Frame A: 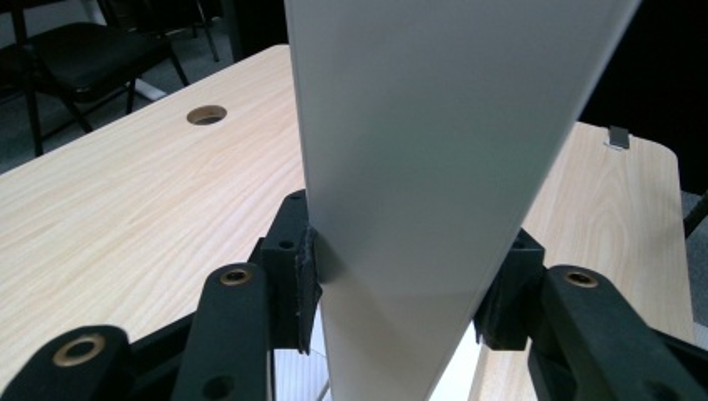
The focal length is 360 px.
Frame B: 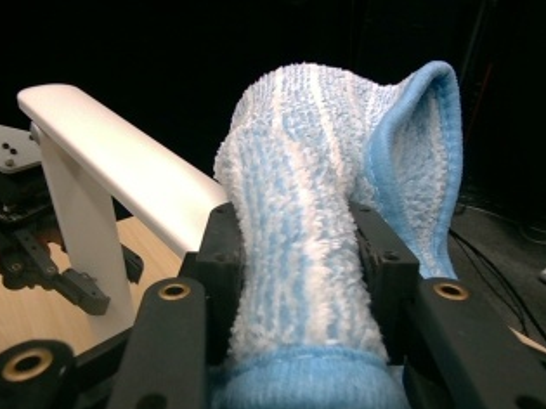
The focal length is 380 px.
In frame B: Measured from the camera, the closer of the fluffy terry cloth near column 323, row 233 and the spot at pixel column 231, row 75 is the fluffy terry cloth near column 323, row 233.
